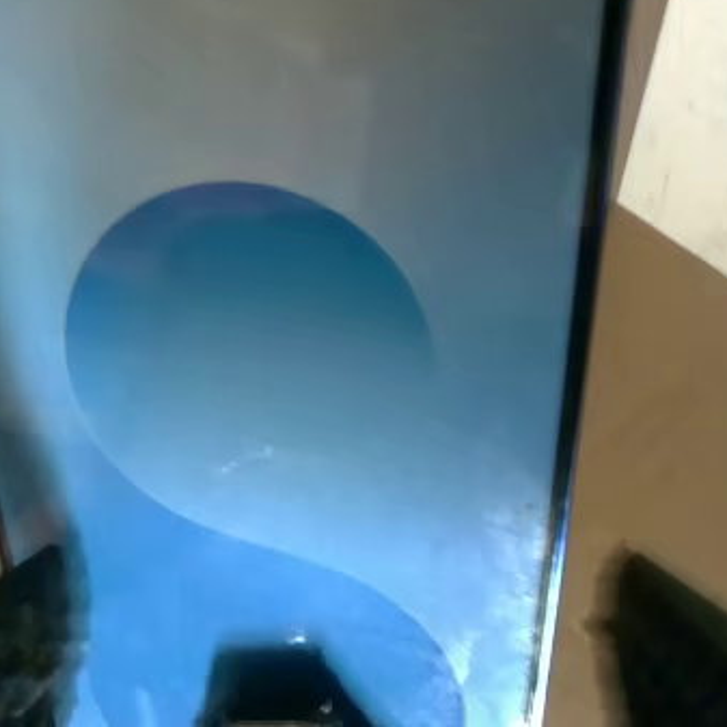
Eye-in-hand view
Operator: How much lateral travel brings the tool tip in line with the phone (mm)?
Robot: left 9 mm
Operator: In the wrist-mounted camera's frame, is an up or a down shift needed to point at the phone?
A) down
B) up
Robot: B)
